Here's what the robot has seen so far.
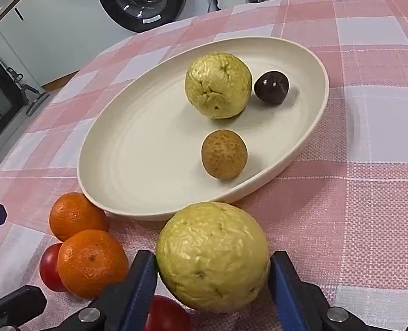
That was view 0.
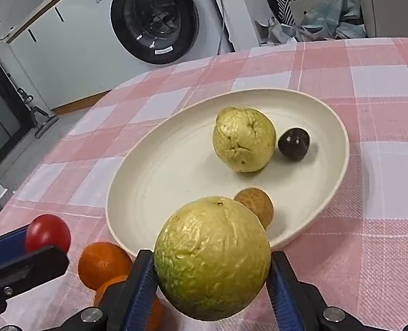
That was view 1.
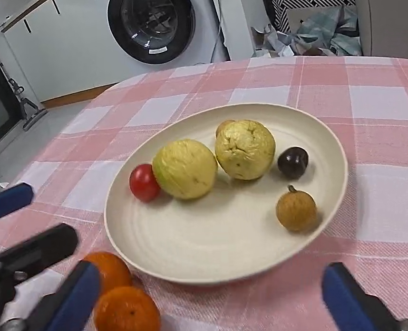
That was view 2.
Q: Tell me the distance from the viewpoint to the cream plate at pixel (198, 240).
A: approximately 20.7 centimetres
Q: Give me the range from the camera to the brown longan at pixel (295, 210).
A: approximately 17.5 centimetres
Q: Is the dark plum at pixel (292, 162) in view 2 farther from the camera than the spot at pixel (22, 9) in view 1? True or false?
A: false
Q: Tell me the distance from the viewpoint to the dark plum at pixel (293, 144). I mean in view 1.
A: approximately 20.8 centimetres
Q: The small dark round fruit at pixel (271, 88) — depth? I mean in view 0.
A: approximately 19.4 centimetres
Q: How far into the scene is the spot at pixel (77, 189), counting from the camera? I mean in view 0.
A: approximately 23.9 centimetres
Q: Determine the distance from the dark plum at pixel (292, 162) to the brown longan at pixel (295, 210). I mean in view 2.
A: approximately 5.1 centimetres
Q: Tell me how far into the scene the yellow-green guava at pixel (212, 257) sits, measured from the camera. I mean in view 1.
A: approximately 9.3 centimetres
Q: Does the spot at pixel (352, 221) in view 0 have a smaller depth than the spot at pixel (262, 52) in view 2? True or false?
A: true
